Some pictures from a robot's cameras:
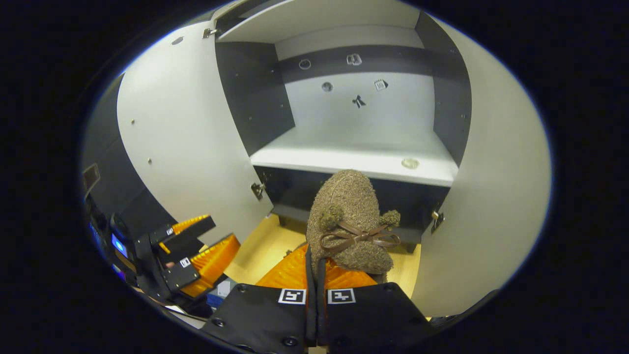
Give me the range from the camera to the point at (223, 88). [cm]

Looking through the camera, the point at (223, 88) is about 26.4 centimetres away.

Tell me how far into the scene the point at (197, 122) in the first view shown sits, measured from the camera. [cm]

From the look of it, the point at (197, 122) in the first view shown is 23.2 centimetres from the camera.

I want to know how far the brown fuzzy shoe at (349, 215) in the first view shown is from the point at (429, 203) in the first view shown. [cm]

A string stretched from the brown fuzzy shoe at (349, 215) in the first view shown to the point at (429, 203) in the first view shown would measure 30.4 centimetres.

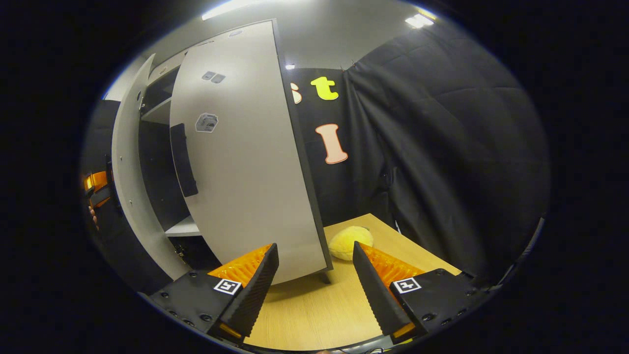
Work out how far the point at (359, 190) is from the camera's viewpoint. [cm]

The estimated depth of the point at (359, 190) from the camera is 110.1 centimetres.

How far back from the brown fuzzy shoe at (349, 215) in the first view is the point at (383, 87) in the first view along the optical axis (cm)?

The point at (383, 87) in the first view is farther from the camera than the brown fuzzy shoe at (349, 215) in the first view by 23.5 centimetres.

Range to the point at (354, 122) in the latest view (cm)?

The distance from the camera to the point at (354, 122) in the latest view is 106.4 centimetres.

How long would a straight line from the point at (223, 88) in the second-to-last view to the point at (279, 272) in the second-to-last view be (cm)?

The distance of the point at (223, 88) in the second-to-last view from the point at (279, 272) in the second-to-last view is about 41.5 centimetres.

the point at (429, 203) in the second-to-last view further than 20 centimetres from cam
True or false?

True.

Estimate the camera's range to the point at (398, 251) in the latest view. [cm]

The range from the camera to the point at (398, 251) in the latest view is 50.6 centimetres.

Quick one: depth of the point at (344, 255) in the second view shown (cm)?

The distance from the camera to the point at (344, 255) in the second view shown is 51.8 centimetres.

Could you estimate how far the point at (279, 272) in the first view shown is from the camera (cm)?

Seen from the camera, the point at (279, 272) in the first view shown lies at a depth of 9.2 centimetres.

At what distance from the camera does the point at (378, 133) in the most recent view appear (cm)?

From where the picture was taken, the point at (378, 133) in the most recent view is about 99.6 centimetres away.

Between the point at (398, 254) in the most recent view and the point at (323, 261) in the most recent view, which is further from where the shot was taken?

Of the point at (323, 261) in the most recent view and the point at (398, 254) in the most recent view, the camera is farther from the point at (398, 254) in the most recent view.

